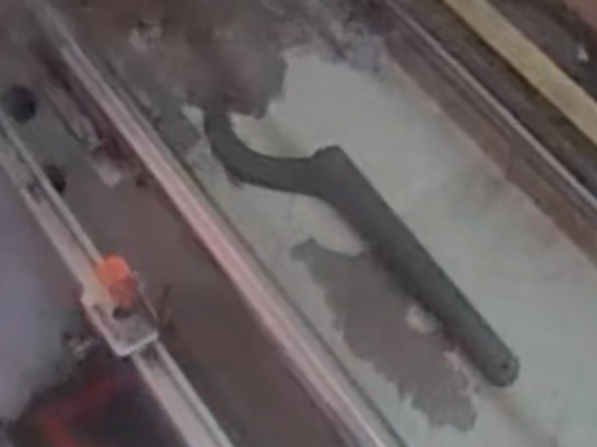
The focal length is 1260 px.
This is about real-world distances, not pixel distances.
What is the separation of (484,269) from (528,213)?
60mm

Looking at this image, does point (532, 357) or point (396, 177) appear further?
point (396, 177)

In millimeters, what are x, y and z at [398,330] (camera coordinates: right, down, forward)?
(69, 74, 862)

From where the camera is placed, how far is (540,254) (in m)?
0.901

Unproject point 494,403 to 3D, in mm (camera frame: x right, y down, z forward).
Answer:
(129, 119, 825)

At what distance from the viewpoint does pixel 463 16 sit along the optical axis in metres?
1.013

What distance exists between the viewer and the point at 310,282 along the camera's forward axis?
2.909ft

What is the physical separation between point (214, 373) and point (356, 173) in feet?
0.646

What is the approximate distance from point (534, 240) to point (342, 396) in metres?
0.220

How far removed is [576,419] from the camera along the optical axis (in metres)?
0.844

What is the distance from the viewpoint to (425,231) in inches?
36.26

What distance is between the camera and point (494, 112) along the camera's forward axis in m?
0.971

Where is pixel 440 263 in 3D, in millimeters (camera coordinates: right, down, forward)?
(102, 29, 902)

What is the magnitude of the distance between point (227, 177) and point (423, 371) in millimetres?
220

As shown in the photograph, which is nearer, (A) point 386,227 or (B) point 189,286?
(A) point 386,227

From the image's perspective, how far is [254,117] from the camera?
98.4 centimetres

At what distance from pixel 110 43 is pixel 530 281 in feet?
1.348

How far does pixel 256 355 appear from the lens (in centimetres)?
98.6

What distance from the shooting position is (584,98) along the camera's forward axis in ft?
3.179

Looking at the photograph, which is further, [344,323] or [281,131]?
[281,131]

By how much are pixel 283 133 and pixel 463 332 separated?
0.225 metres
